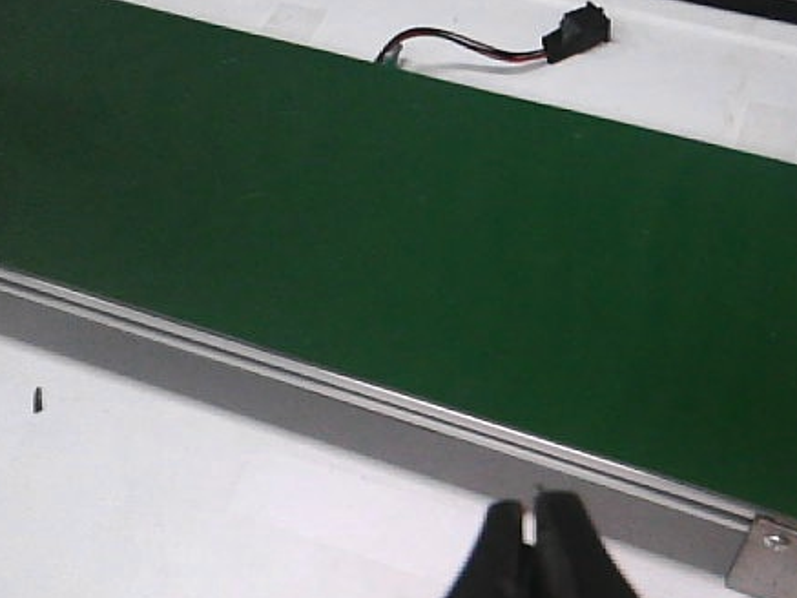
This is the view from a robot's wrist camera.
[request] If a pan meant to centre the black plug located at 573,31 went the wrong way, which edge of the view would the black plug located at 573,31 drift toward, left or right?
[reply] Right
[request] The black plug located at 573,31 sits toward which compass direction, west or east, if this photo was taken with the camera level and looking north?
[reply] East
[request] Going from the bottom of the image toward the top, which do you get to later: the belt located at 498,256 or the black plug located at 573,31?
[reply] The black plug
